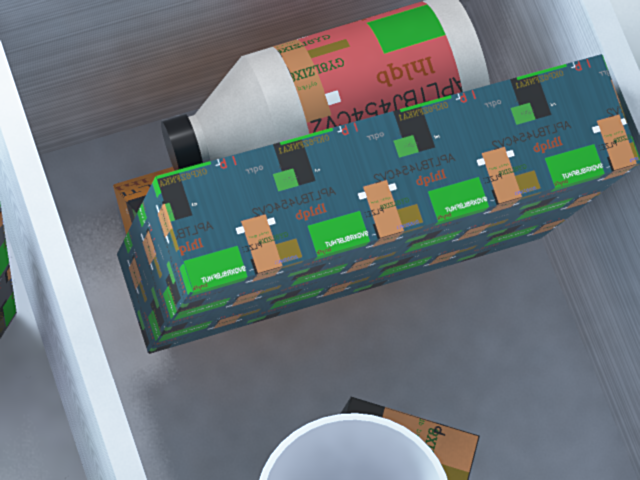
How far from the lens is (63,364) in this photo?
3.652ft

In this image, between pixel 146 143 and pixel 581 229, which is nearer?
pixel 581 229

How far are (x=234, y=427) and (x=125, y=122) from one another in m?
0.186

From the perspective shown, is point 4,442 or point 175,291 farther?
point 4,442

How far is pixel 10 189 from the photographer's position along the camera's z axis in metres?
1.107

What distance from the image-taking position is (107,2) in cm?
111.0

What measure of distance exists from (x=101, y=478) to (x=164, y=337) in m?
0.075

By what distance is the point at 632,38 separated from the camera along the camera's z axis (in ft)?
4.354

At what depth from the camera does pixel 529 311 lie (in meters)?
1.262

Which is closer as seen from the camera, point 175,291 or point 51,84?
point 175,291

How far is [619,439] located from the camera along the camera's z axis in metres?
1.241

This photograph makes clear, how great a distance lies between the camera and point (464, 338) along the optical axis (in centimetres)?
125.3

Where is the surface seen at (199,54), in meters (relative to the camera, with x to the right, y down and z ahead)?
(-0.065, -0.101, 1.212)

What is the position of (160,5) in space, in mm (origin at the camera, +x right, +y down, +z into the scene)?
(-81, -119, 1135)

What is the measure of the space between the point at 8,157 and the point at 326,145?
0.153 meters

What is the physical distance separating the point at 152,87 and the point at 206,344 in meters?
0.145

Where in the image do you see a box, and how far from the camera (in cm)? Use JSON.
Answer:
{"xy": [371, 202], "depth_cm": 101.4}

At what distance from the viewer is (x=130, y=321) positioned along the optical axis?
124.0 cm
